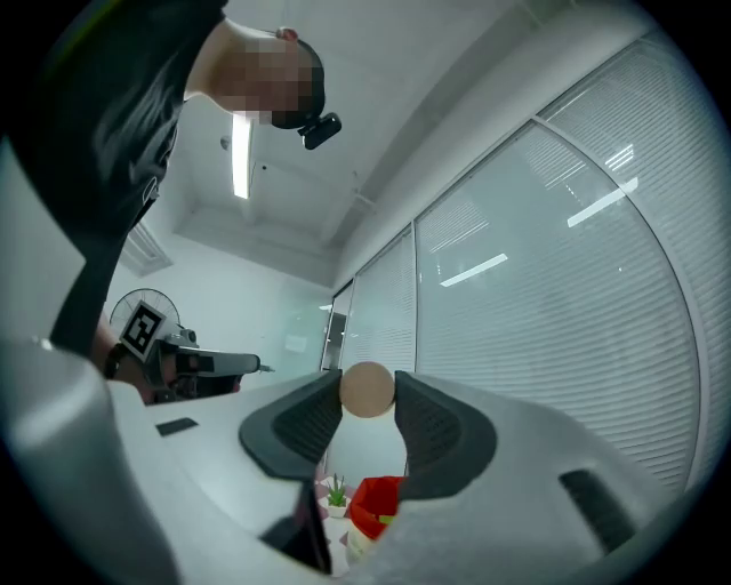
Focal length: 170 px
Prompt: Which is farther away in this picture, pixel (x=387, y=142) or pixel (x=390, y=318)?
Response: Pixel (x=387, y=142)

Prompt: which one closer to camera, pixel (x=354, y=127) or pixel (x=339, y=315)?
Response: Pixel (x=354, y=127)

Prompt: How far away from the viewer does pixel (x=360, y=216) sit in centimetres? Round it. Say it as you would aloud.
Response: Two hundred sixty-six centimetres

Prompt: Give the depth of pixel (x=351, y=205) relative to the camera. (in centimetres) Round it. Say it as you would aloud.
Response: Two hundred twenty-four centimetres

